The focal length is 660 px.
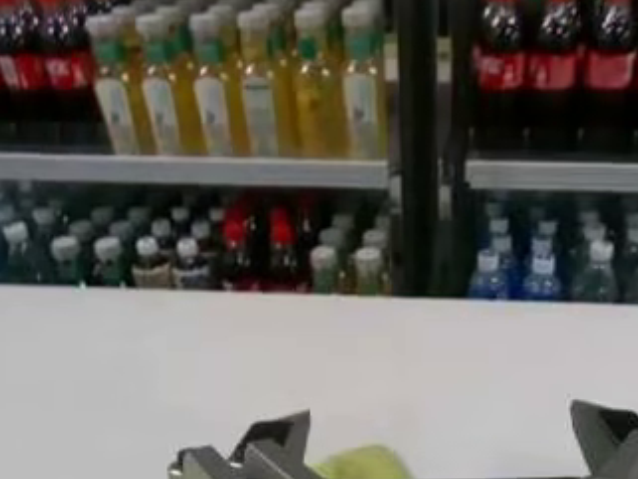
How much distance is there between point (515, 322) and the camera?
15.75 inches

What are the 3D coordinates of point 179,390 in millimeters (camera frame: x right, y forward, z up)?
(-75, 377, -84)

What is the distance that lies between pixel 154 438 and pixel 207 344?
0.082 meters

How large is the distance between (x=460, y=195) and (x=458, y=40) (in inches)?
7.83

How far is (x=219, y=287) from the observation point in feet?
3.547

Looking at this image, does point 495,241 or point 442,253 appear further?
point 495,241

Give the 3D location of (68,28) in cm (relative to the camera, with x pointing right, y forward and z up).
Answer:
(-34.2, 100.4, 29.1)

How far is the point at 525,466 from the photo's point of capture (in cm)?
29.3

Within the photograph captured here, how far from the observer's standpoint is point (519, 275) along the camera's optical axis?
97.3 cm

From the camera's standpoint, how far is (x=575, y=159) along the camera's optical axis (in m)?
0.861

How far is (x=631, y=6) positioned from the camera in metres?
0.802

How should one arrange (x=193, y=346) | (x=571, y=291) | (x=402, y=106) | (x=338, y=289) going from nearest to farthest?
1. (x=193, y=346)
2. (x=402, y=106)
3. (x=571, y=291)
4. (x=338, y=289)

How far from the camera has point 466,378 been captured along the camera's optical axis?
1.170 ft

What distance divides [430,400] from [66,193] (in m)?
1.102

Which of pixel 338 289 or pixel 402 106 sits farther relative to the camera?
pixel 338 289

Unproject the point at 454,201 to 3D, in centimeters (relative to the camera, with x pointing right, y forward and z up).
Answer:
(17.9, 85.8, 5.0)

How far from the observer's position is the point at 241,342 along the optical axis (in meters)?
0.412

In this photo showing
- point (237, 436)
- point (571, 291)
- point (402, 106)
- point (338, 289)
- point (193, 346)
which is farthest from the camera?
point (338, 289)

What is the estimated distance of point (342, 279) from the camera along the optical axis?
104.8 cm

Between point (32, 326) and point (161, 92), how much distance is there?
0.600m

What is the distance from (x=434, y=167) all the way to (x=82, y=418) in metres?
0.565

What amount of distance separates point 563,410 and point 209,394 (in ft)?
0.627

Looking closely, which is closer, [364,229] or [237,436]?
[237,436]
